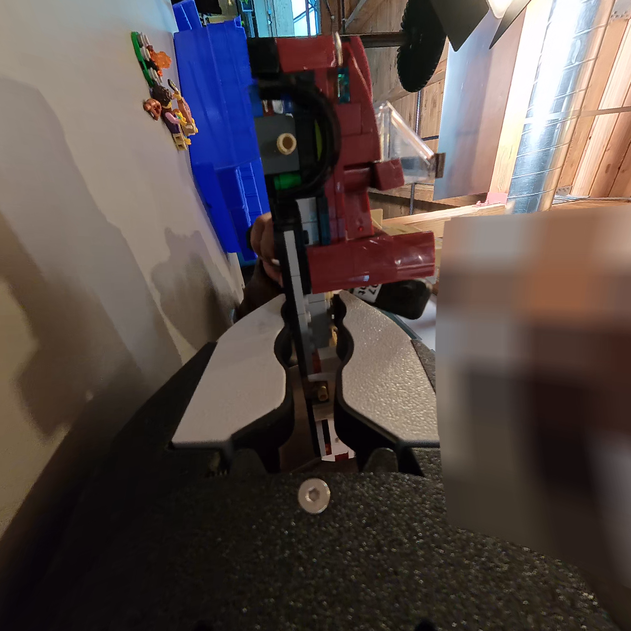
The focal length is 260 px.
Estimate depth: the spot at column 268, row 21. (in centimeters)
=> 494.4 centimeters
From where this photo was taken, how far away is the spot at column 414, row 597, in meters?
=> 0.039 meters
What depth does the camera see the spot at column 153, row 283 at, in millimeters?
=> 139 millimeters
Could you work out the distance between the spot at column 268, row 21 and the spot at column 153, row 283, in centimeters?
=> 732.9 centimeters
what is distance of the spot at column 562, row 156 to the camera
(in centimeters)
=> 156.4 centimeters
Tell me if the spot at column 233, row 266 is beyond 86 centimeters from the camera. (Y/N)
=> N
